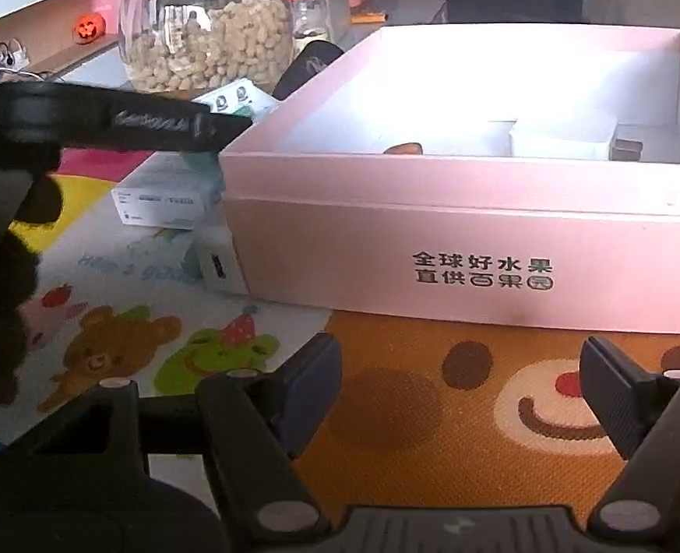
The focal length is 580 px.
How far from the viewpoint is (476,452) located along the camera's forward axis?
0.170 meters

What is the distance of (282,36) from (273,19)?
29 mm

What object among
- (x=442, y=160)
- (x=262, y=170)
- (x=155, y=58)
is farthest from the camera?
(x=155, y=58)

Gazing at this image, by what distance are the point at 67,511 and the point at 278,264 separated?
176 millimetres

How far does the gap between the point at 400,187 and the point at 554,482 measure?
0.351ft

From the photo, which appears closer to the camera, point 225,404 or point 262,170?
point 225,404

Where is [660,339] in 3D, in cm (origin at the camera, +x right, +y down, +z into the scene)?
(11.5, 2.6, 18.7)

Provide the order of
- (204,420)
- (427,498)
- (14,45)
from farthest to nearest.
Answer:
(14,45) → (427,498) → (204,420)

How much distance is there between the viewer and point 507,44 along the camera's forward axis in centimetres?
32.4

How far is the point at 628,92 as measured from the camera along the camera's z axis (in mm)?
313

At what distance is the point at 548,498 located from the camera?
0.151 metres

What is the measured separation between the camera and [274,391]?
96mm

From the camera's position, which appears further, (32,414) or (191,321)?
(191,321)

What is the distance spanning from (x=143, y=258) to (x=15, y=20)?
2.542m

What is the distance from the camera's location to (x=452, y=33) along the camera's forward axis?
13.10 inches

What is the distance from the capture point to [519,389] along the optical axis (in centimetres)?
18.6

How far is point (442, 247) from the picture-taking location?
19.9cm

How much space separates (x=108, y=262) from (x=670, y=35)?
13.70 inches

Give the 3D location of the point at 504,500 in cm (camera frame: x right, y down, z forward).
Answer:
(4.4, 6.6, 15.4)

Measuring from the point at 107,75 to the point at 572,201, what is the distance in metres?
2.669

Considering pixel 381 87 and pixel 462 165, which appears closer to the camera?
pixel 462 165

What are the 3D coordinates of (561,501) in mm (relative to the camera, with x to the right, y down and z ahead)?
(60, 66, 148)

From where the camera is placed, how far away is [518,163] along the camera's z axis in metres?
0.172
